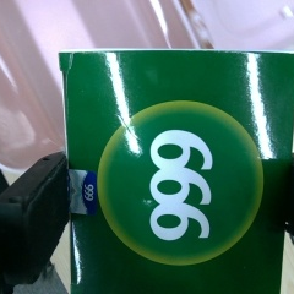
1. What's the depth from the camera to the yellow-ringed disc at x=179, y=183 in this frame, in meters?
0.085 meters
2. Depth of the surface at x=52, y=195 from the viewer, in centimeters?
7.6 centimeters
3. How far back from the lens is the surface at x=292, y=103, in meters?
0.081 meters
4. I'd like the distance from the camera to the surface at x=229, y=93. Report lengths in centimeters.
8.1 centimeters
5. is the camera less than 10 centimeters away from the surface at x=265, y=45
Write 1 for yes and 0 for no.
0
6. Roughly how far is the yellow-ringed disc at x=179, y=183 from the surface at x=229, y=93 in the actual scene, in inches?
1.2 inches
